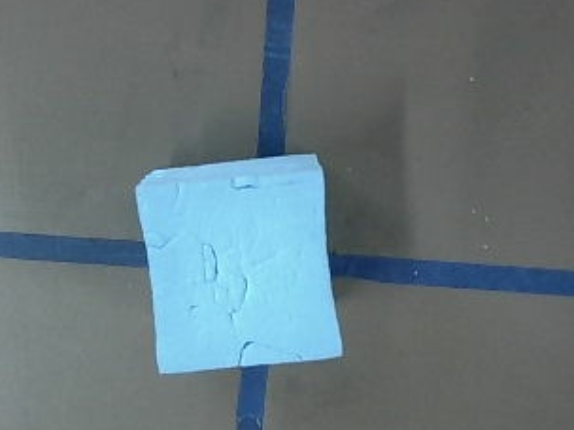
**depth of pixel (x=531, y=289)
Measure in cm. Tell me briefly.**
It's 33.6 cm away.

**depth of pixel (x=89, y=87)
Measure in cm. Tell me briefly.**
It's 31.7 cm away.

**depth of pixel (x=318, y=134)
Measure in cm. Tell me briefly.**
It's 32.3 cm away.

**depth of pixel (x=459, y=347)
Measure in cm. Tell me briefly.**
It's 34.0 cm away.

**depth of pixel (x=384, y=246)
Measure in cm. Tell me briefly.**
It's 33.2 cm away.

